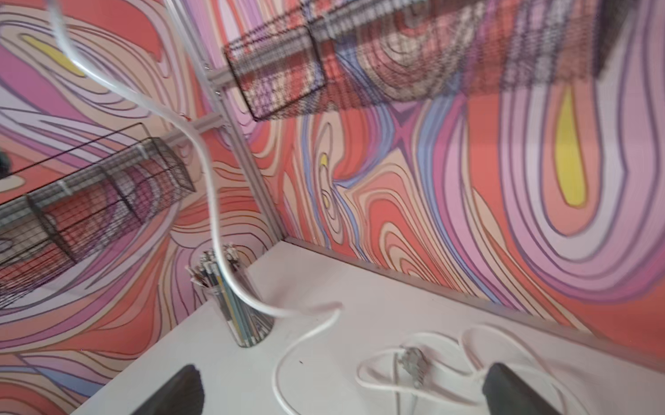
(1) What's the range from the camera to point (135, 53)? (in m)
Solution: 0.687
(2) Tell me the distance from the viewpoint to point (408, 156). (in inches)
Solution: 20.1
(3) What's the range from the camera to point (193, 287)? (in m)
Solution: 0.817
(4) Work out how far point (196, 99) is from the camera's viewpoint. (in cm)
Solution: 78.1
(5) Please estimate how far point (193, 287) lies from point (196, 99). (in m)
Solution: 0.461
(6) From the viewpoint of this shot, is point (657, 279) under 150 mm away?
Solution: no
